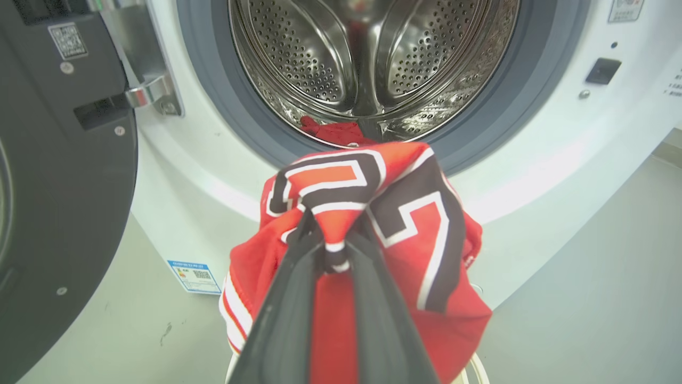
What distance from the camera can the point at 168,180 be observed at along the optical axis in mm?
312

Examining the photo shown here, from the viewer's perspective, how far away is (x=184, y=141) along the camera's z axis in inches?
11.72

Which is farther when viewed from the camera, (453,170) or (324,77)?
(324,77)

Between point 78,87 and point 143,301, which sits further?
point 143,301

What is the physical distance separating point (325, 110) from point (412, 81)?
226 millimetres

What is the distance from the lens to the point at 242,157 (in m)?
0.309

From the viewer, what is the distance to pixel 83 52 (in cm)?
17.9

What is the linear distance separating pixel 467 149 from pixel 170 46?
0.311 meters

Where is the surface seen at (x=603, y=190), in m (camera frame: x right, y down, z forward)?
(0.307, 0.007, 0.289)

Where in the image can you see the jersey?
(399, 224)

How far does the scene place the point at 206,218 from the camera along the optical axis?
1.158ft

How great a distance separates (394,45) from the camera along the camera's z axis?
22.67 inches

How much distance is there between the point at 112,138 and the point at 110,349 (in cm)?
46.8

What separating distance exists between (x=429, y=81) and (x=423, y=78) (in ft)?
0.055

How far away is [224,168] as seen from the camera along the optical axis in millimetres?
319

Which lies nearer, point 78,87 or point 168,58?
point 78,87

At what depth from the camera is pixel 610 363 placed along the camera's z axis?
467mm

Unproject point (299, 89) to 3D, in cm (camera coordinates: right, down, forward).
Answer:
(-9.8, -23.7, 65.2)
